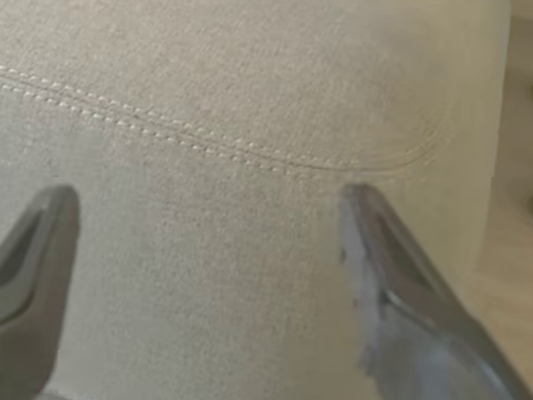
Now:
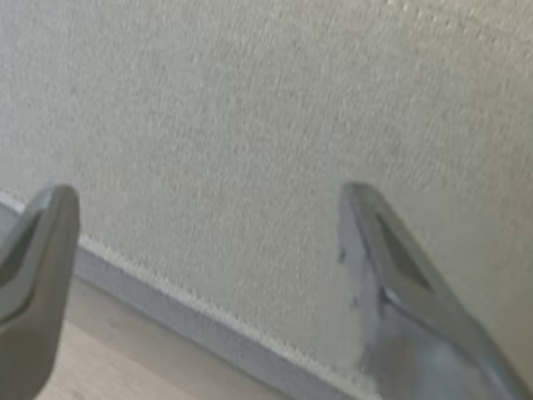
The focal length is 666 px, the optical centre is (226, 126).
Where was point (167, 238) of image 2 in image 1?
out of view
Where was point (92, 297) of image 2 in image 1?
out of view
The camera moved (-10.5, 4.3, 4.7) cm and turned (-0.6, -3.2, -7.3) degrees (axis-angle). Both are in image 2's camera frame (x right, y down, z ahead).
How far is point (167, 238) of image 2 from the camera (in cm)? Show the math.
In image 1: out of view, so can't triangulate
Depth by eye: about 39.2 cm
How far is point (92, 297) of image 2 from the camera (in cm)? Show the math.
In image 1: out of view, so can't triangulate
Depth by eye: about 53.8 cm
